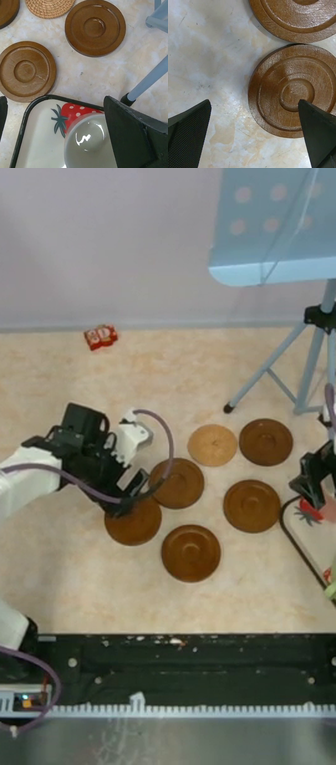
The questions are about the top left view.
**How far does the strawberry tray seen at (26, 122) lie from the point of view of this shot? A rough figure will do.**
0.27 metres, roughly.

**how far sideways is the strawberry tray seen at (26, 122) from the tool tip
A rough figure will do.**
0.05 metres left to line up with the strawberry tray seen at (26, 122).

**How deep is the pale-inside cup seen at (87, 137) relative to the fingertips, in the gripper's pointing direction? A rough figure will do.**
0.02 metres more.

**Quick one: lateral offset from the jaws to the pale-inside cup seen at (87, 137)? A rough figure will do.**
My estimate is 0.05 metres right.

